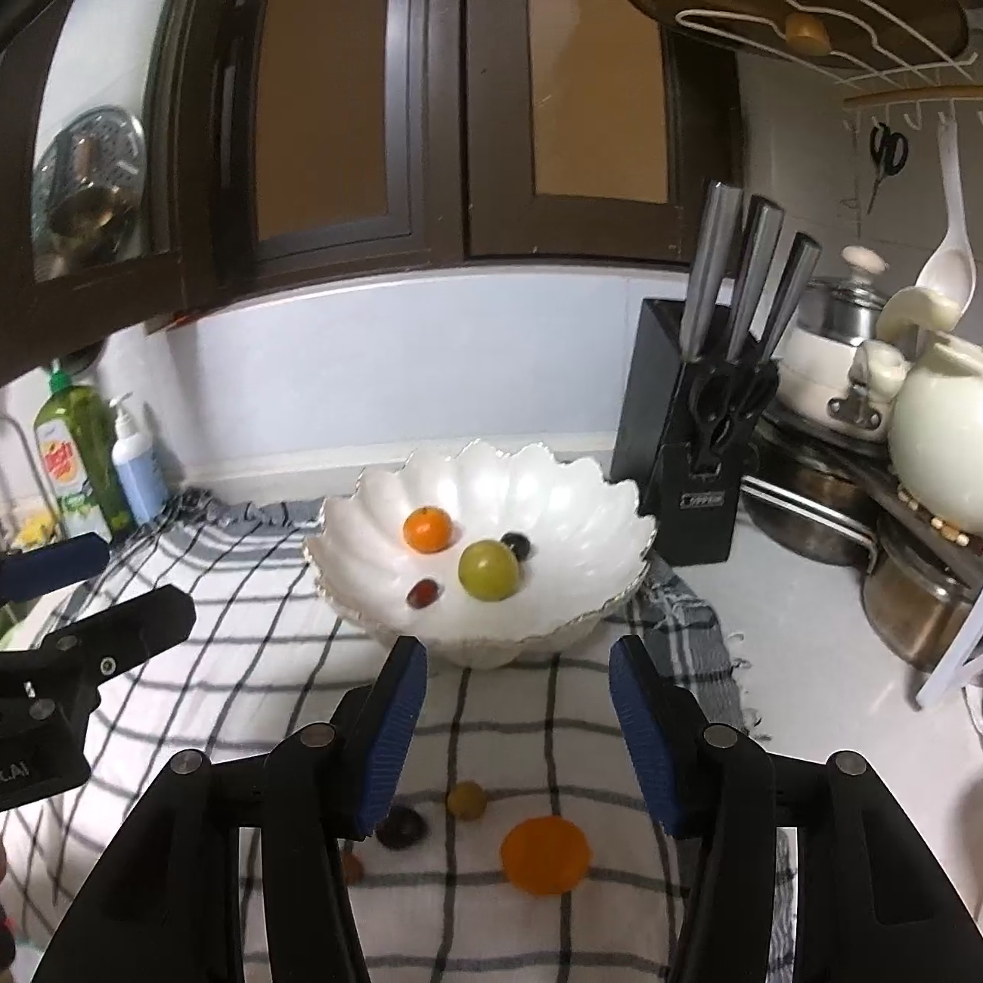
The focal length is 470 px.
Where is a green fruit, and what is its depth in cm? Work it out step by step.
Position in the image: (488, 570)
Endpoints: (458, 570), (519, 570)
Size in the image = 519 - 458 = 61 px
Actual size ≈ 4.7 cm
Depth = focal length · actual size / size in the image = 470 · 4.7 / 61 = 36.2 cm
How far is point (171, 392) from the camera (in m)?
0.450
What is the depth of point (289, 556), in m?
0.437
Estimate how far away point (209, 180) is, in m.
0.352
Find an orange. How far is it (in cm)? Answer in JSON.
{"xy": [546, 855], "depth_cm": 17.8}
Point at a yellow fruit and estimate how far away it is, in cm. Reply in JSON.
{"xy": [466, 800], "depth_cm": 21.9}
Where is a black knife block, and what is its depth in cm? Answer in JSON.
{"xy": [692, 423], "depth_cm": 34.3}
